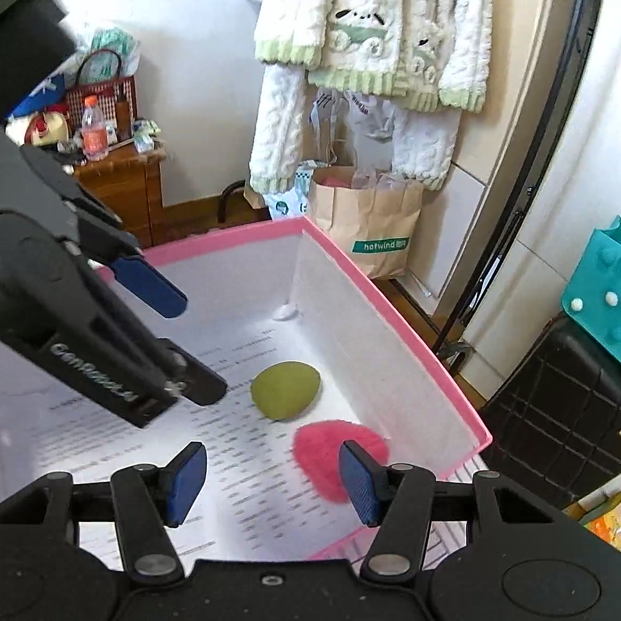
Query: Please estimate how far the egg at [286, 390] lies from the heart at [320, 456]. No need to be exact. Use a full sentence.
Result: The real-world distance between the egg at [286, 390] and the heart at [320, 456] is approximately 55 millimeters.
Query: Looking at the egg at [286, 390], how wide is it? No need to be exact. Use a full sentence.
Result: The width across the egg at [286, 390] works out to 51 millimeters.
